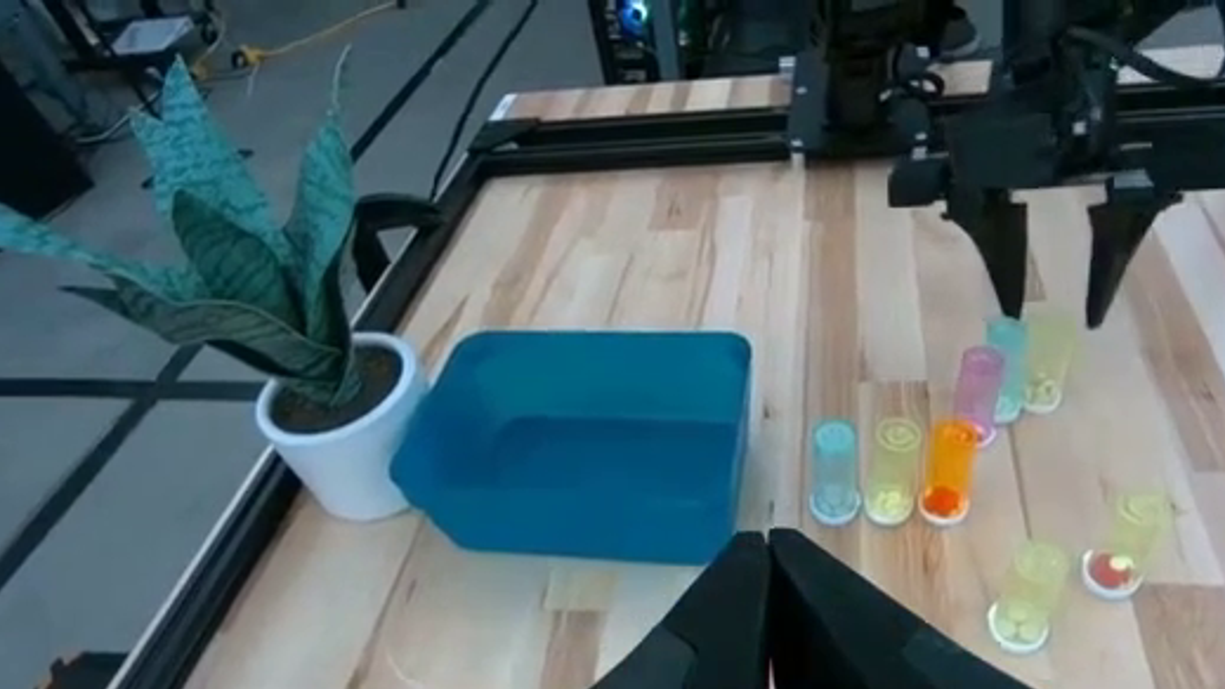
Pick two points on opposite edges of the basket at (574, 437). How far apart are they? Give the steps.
Real size ≈ 13.4 cm
Edges: (562, 554), (578, 331)
Size in pixels = sqrt((578 - 562)^2 + (554 - 331)^2) = 224 px
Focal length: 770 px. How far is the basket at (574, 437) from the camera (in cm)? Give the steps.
Depth = focal length * real size / size in pixels = 770 * 13.4 / 224 = 46.1 cm
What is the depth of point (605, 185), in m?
0.716
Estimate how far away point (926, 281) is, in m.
0.560
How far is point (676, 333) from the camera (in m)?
0.444
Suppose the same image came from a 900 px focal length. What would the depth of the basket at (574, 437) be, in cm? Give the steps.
Depth = focal length * real size / size in pixels = 900 * 13.4 / 224 = 53.8 cm
